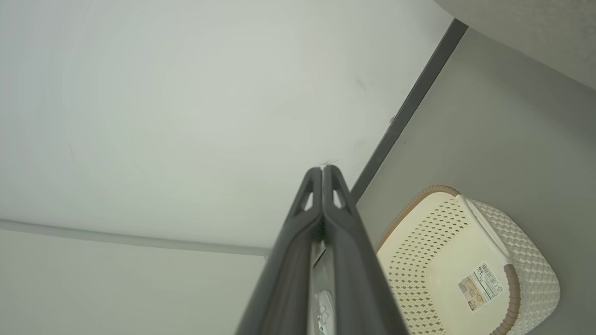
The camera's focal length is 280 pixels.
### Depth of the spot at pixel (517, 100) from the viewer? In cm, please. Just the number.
47

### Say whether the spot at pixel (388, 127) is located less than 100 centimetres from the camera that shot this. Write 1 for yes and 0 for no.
1

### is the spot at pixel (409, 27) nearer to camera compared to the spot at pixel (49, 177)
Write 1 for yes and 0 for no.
1

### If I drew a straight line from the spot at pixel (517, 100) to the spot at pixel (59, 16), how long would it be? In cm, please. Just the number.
85

